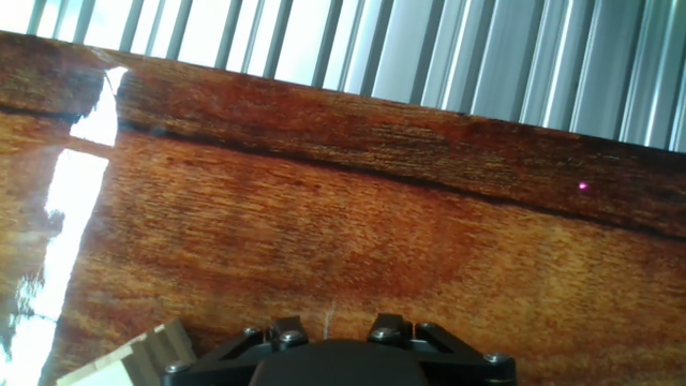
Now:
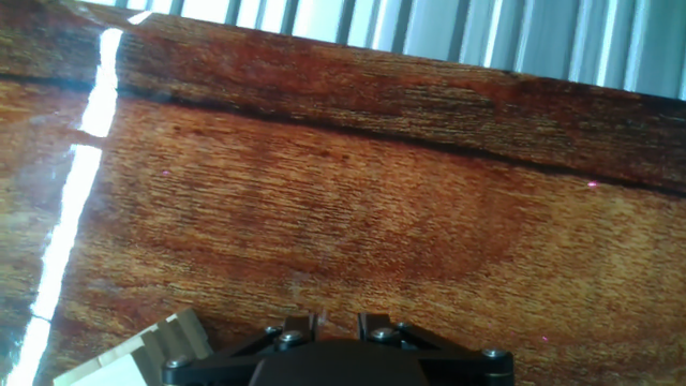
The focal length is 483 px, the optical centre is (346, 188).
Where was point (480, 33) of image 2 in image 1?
[438, 80]
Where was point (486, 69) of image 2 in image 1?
[442, 111]
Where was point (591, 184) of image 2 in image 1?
[533, 215]
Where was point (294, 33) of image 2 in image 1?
[275, 77]
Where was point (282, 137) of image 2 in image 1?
[262, 168]
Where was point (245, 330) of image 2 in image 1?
[225, 339]
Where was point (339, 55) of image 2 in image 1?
[314, 96]
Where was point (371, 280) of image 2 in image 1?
[337, 296]
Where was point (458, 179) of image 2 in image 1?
[415, 208]
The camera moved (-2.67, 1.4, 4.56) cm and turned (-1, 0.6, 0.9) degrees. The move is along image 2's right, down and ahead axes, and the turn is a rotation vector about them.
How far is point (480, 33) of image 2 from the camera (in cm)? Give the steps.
Match in image 1: (438, 80)
Lens distortion: small
With the camera's turn undone = (438, 80) rotated by (1, -0.6, -0.9) degrees = (431, 70)
Parallax in x = 431 - 480 = -49 px
Pixels from centre = 431 - 346 = 85 px
Depth = (focal length * move right - pixels from centre * move ahead) / parallax = (483 * (-2.67) - 85 * 4.56) / (-49) = (-1289.61 - 387.6) / (-49) = -1677.21 / (-49) = 34.2 cm
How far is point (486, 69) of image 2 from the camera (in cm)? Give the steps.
Match in image 1: (442, 111)
Lens distortion: small
With the camera's turn undone = (442, 111) rotated by (1, -0.6, -0.9) degrees = (436, 101)
Parallax in x = 436 - 486 = -50 px
Pixels from centre = 436 - 346 = 90 px
Depth = (focal length * move right - pixels from centre * move ahead) / parallax = (483 * (-2.67) - 90 * 4.56) / (-50) = (-1289.61 - 410.4) / (-50) = -1700.01 / (-50) = 34.0 cm
